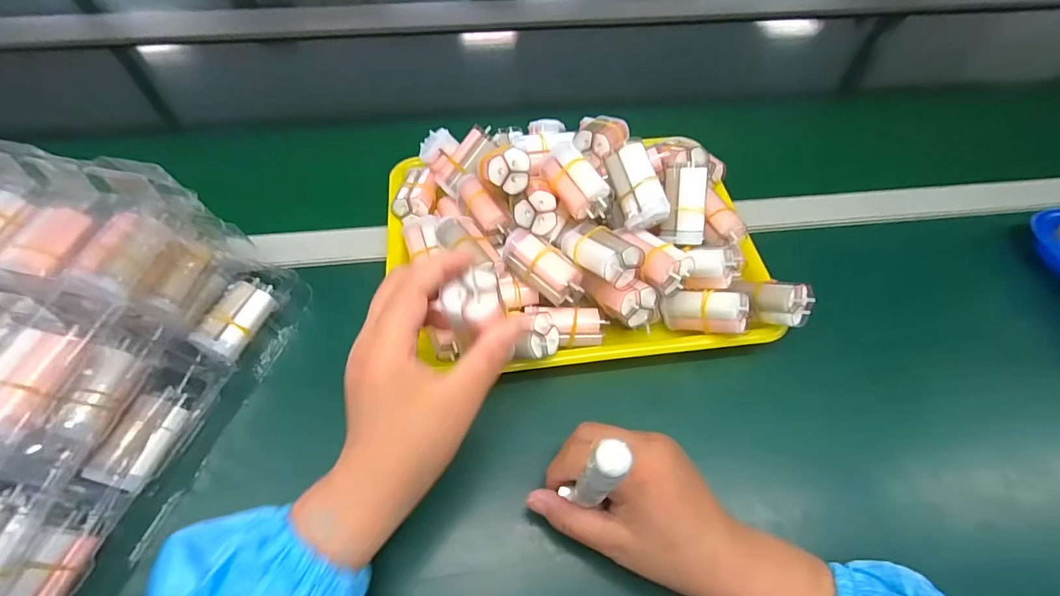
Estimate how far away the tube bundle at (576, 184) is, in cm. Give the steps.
Edge pixels: (550, 149), (604, 213)
Real size ~ 6.7 cm
Apparent size = sqrt((604 - 550)**2 + (213 - 149)**2) = 84 px
Focal length ~ 450 px
Distance from the camera = focal length * real size / apparent size = 450 * 6.7 / 84 = 35.9 cm
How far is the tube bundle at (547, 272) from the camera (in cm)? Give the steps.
Edge pixels: (506, 238), (581, 295)
Real size ~ 7.5 cm
Apparent size = sqrt((581 - 506)**2 + (295 - 238)**2) = 94 px
Distance from the camera = focal length * real size / apparent size = 450 * 7.5 / 94 = 35.9 cm
